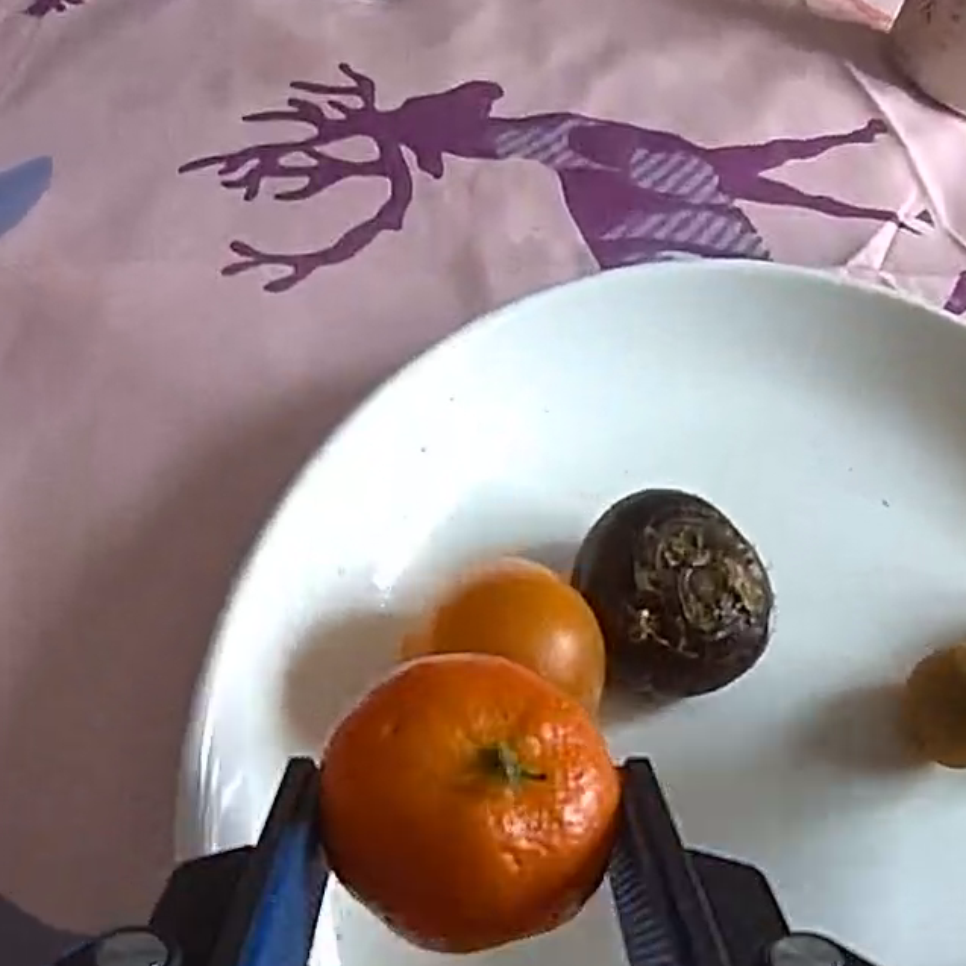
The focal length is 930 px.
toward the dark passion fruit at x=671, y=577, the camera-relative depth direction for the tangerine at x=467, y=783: farther
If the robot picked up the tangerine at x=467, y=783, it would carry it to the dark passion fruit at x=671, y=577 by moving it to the right in the frame.
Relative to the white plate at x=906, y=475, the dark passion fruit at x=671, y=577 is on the left in the image.
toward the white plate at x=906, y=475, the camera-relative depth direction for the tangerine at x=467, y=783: farther
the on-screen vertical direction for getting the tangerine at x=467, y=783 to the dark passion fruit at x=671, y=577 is up
